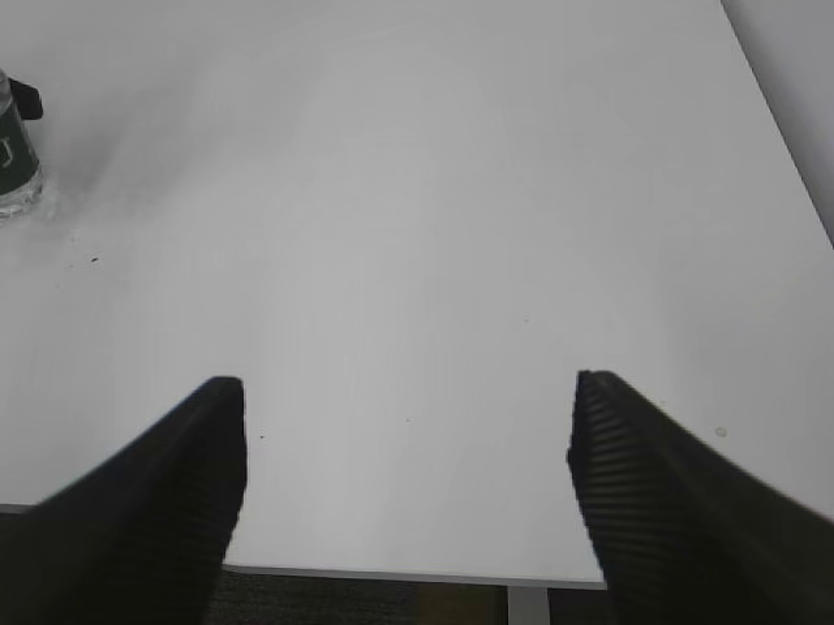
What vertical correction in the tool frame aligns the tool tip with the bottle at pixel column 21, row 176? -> 30 millimeters down
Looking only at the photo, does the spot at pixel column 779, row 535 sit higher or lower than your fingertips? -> Lower
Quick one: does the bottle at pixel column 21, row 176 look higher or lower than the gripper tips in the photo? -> Higher
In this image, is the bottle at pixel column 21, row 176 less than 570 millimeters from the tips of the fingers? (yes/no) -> Yes
